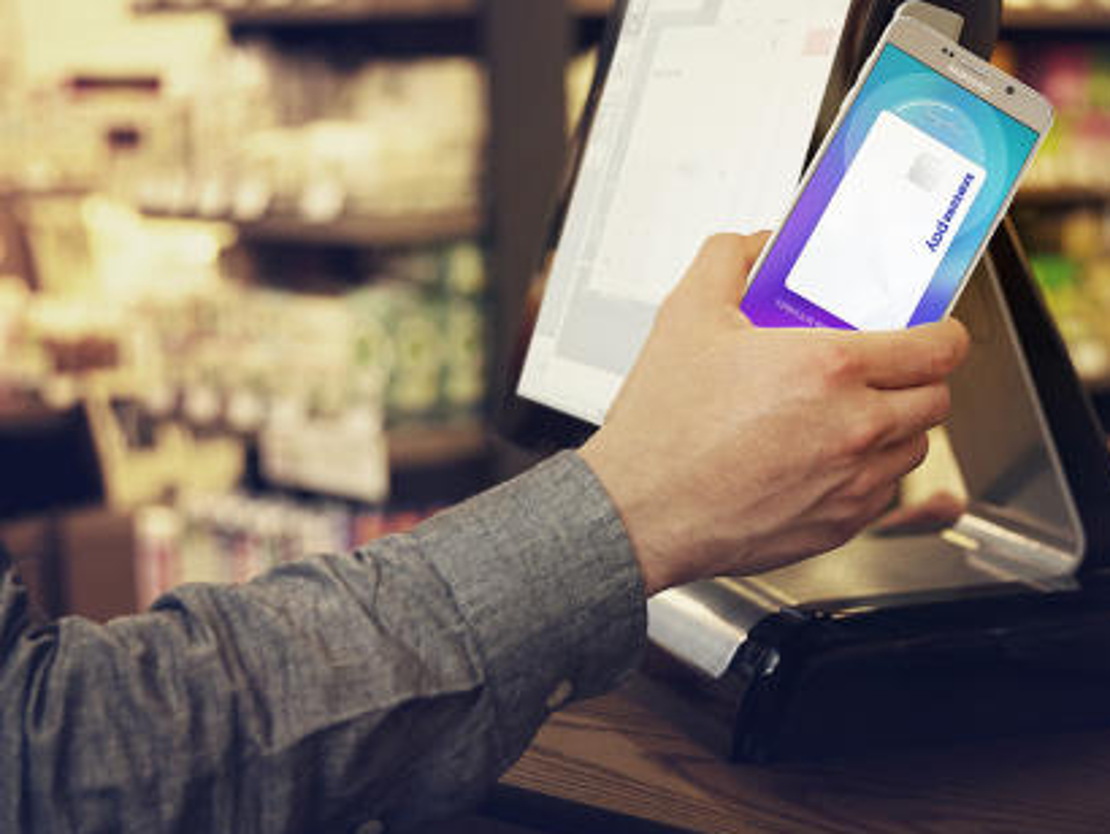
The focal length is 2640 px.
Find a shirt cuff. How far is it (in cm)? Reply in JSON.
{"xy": [542, 591], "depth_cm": 101.9}
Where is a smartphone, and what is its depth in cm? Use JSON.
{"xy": [900, 190], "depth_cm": 108.7}
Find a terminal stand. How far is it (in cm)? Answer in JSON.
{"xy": [959, 591], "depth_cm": 122.8}
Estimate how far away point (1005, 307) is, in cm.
123.5
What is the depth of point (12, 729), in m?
0.943
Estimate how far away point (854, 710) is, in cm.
115.2
